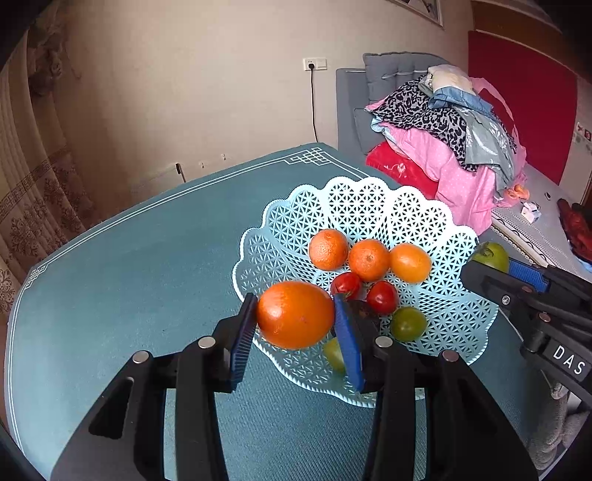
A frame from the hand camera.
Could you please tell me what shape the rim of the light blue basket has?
The basket has a scalloped, wavy rim, rather like the petals of a flower.
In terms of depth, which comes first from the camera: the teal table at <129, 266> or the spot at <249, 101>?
teal table at <129, 266>
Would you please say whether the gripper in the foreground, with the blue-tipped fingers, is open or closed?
Partly open, around an orange fruit.
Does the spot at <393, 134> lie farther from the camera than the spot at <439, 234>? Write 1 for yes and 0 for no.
1
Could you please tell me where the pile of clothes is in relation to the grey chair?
The clothes are piled on the grey chair.
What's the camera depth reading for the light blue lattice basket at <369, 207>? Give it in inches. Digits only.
9.5
